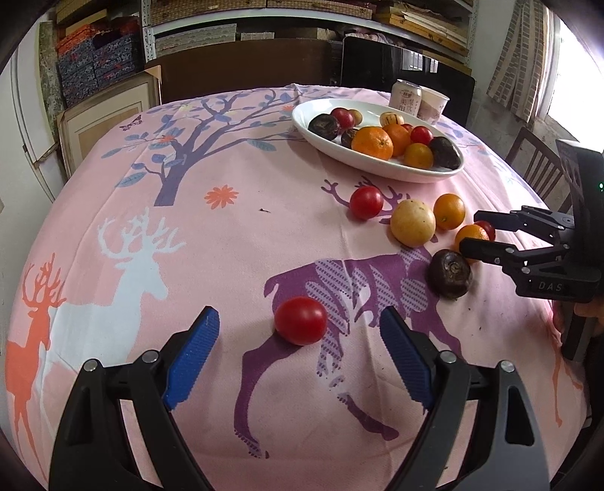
How far away does pixel column 374, row 88 sit from the point where this was shot (cm)? Return JSON.
=> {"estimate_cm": 92.8}
How far away does pixel column 373, row 132 sit from the point where this was shot (cm)? Return JSON.
=> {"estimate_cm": 21.4}
How far away does pixel column 368, row 199 sit from the point where this was shot (cm)? Return JSON.
=> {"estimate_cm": 18.4}
How far away does pixel column 373, row 177 sit from the point where this was shot (cm)? Return JSON.
=> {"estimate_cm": 24.7}
How far away does pixel column 432, row 148 sit from the point where this was shot (cm)? Return JSON.
=> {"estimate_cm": 22.6}
